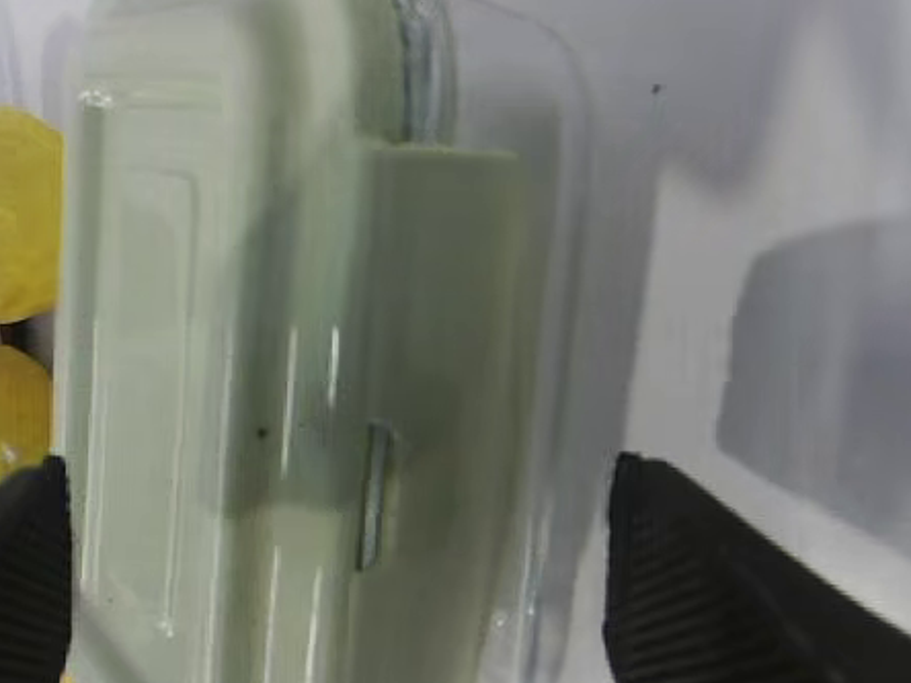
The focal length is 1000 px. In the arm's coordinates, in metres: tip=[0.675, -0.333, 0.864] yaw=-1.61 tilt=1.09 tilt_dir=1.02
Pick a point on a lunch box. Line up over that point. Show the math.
Lunch box: pixel (298, 392)
Spot straight below the gripper: (346, 520)
Offset right in the image ≈ -0.004 m
Offset up in the image ≈ 0.016 m
Image right, in the arm's axes = (cos(yaw), sin(yaw)) = (cos(-1.61), sin(-1.61)) = (-0.039, -0.999)
Image up, in the arm's axes = (-sin(yaw), cos(yaw)) = (0.999, -0.039)
Move = offset right · image right + offset up · image up = -0.004 · (-0.039, -0.999) + 0.016 · (0.999, -0.039) = (0.016, 0.003) m
Goal = tip + move = (0.675, -0.333) + (0.016, 0.003) = (0.691, -0.330) m
Distance to move = √(0.016² + 0.003²) = 0.016 m
Lined up to begin with (within 0.02 m)? 0.016 < 0.02, so yes
